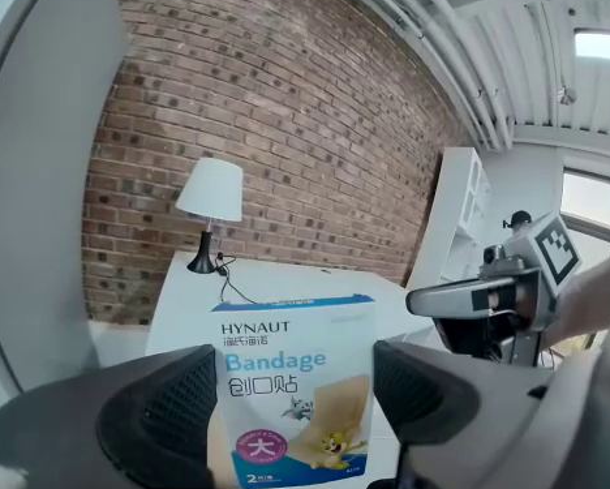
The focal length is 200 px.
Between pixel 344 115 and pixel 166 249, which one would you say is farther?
pixel 344 115

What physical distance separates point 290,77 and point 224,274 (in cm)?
93.9

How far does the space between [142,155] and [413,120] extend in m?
1.749

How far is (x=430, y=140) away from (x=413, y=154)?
341 millimetres

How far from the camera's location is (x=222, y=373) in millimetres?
76

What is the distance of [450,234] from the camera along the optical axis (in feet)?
4.620

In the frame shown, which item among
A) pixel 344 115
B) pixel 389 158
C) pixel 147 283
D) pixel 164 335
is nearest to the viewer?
pixel 164 335

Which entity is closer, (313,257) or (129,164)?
(129,164)

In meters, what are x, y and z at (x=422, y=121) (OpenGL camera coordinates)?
(0.982, 1.015, -1.358)

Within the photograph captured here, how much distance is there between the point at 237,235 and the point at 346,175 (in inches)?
27.03

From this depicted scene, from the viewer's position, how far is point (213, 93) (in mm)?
649

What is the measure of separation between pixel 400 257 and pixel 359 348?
68.08 inches

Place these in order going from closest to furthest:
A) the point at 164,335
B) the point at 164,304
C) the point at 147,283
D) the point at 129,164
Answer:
the point at 164,335
the point at 164,304
the point at 129,164
the point at 147,283

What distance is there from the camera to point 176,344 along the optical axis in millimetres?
287

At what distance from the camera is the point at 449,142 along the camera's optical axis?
5.429 feet

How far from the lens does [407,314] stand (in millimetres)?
751

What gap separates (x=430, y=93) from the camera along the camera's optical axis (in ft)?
4.433

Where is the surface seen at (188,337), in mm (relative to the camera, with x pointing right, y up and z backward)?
(-221, -177, -317)

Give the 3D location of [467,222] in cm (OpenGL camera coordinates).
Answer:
(144.5, 20.4, -148.4)

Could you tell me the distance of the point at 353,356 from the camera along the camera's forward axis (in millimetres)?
83

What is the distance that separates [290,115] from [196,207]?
0.651 meters

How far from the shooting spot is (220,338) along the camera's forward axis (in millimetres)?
79

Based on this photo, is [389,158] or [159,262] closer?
[159,262]
